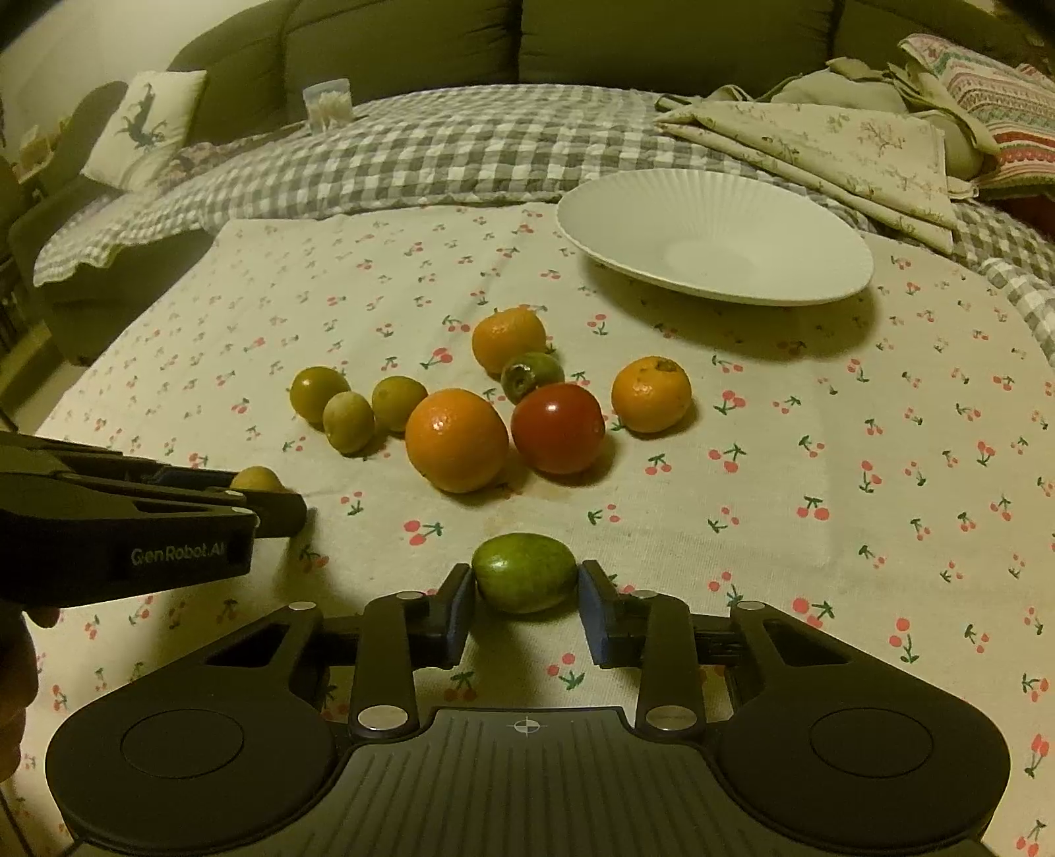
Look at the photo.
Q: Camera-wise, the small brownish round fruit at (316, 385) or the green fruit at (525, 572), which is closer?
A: the green fruit
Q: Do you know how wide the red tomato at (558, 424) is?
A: about 3.7 centimetres
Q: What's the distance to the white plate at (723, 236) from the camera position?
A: about 32.2 centimetres
